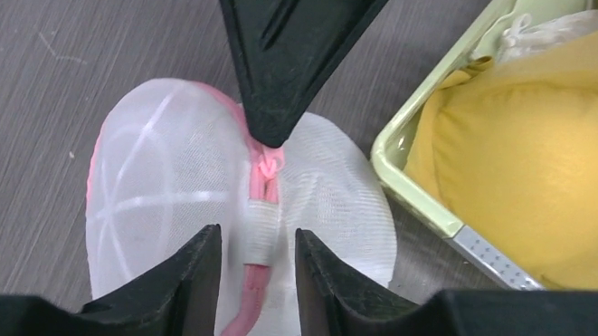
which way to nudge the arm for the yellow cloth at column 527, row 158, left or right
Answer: right
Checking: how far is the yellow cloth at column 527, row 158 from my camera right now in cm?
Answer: 23.7 centimetres
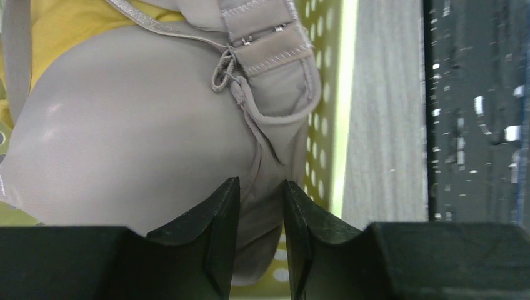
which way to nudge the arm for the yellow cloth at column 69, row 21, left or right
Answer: left
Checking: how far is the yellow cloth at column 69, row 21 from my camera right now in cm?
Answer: 13.8 centimetres
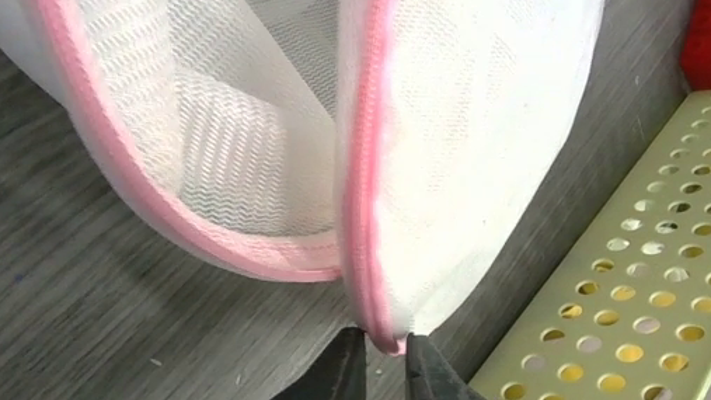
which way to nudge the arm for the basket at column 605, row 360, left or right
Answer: right
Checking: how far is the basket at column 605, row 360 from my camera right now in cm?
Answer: 21.5 centimetres
